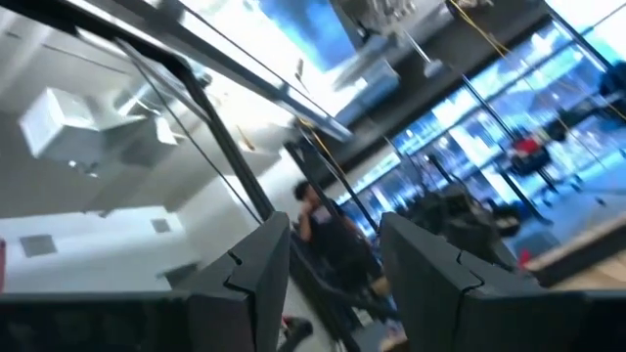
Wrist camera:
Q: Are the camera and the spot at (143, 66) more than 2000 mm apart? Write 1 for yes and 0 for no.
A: 0
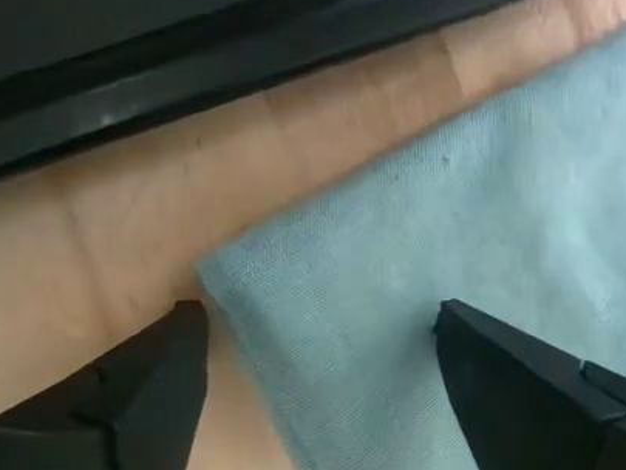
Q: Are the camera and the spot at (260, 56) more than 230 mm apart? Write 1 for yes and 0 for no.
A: 0
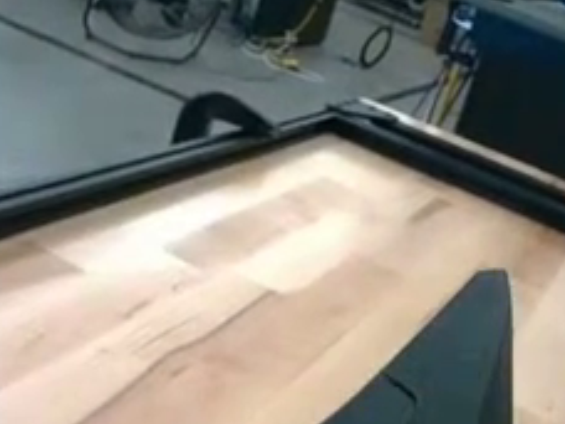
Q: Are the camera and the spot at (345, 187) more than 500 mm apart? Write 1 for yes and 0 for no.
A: 1
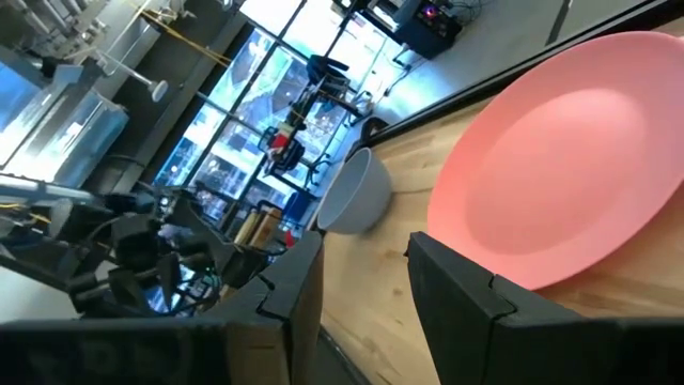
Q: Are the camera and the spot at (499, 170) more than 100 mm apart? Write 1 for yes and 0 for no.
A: 1
